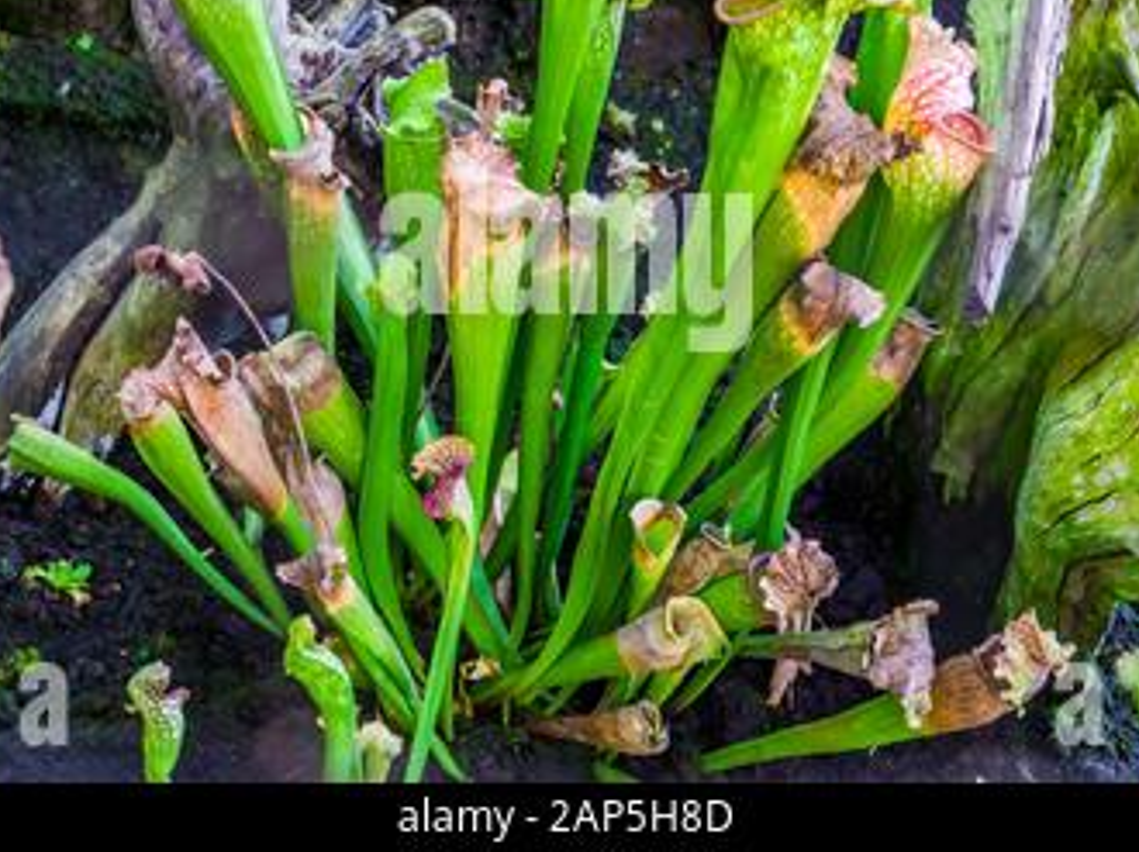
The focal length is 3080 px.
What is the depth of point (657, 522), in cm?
147.7
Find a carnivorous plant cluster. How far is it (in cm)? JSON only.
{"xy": [519, 384], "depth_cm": 159.8}
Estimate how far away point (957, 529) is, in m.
1.752
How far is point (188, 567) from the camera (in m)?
1.677
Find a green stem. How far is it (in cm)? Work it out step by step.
Location: (388, 446)
Edges: (391, 256), (409, 660)
Apparent span = √((409 − 391)² + (660 − 256)²) = 404 px
Real span ≈ 20.0 cm
Depth = focal length × real span ÷ apparent span = 3080 × 20.0 ÷ 404 = 152.5 cm
